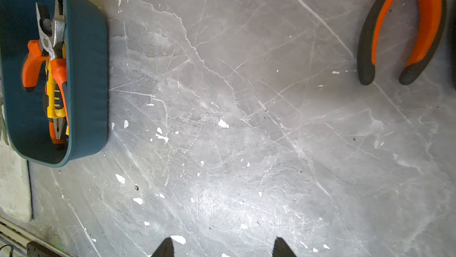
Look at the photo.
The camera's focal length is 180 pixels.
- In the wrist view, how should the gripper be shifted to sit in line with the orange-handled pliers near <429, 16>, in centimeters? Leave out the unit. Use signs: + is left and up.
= (-17.1, 10.9)
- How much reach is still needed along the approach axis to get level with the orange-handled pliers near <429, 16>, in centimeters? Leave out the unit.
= 11.5
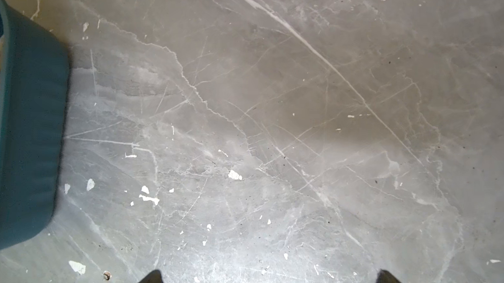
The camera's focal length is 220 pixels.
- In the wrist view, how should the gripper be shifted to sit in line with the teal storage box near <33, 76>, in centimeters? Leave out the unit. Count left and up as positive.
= (22.5, 6.0)
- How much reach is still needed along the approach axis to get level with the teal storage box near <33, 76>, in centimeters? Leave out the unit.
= 15.7
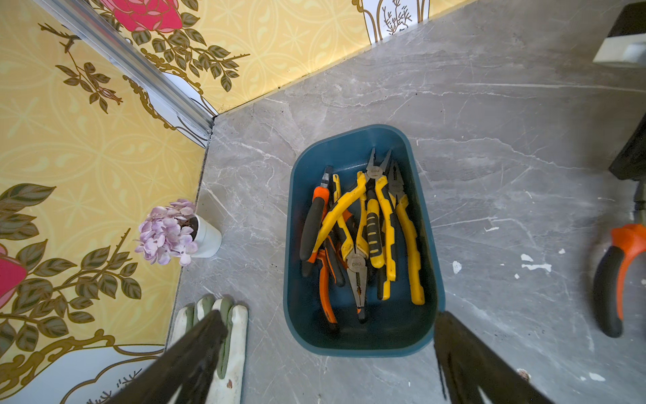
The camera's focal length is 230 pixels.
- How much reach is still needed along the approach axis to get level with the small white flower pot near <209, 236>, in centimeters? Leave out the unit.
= 25.3
